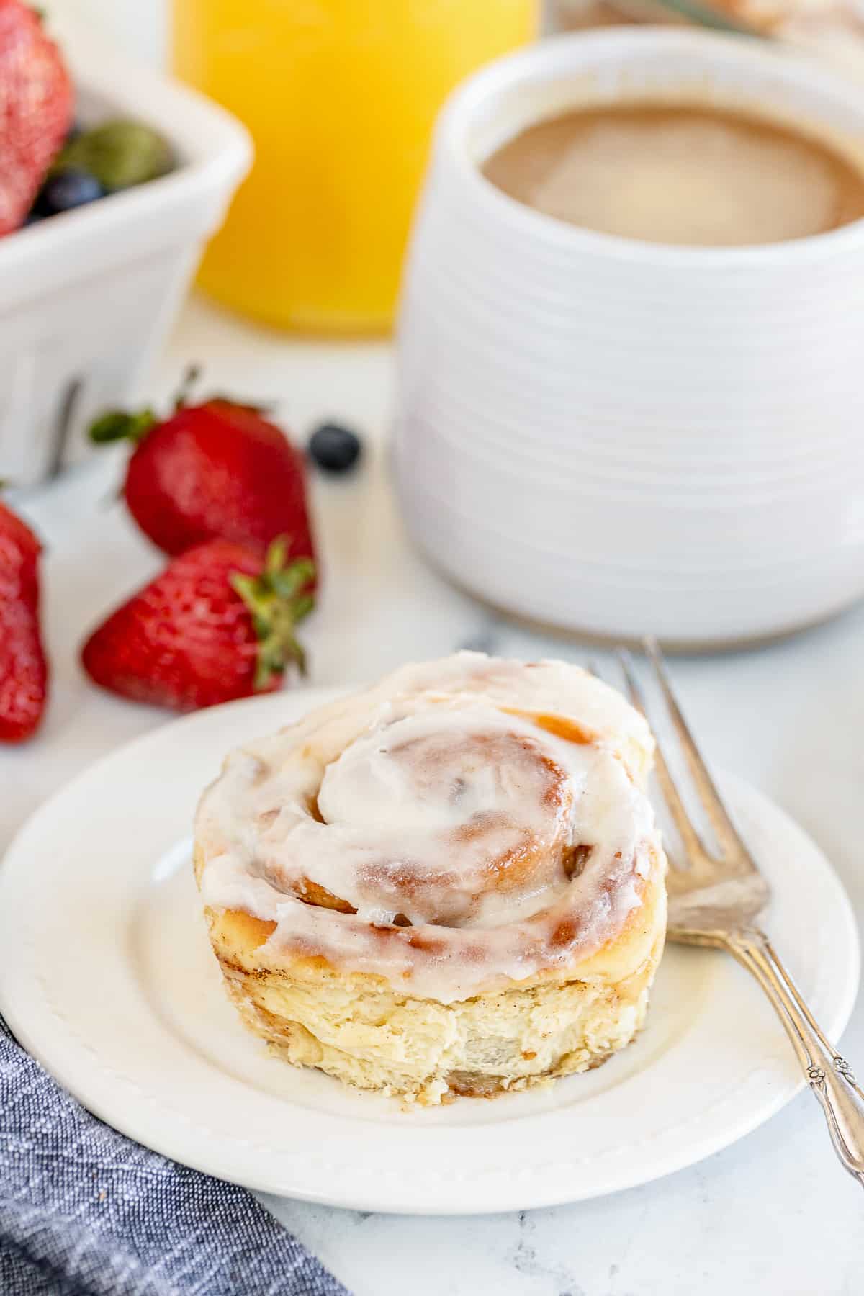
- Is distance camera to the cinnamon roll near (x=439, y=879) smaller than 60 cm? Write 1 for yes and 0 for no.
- 1
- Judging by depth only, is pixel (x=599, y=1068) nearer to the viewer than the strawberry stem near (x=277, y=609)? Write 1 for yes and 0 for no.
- 1
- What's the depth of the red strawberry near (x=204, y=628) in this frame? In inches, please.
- around 18.6 in
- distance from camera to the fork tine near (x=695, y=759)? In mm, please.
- around 451 mm
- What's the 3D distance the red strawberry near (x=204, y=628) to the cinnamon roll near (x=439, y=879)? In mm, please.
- around 106 mm
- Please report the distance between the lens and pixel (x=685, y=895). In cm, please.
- around 42.6 cm
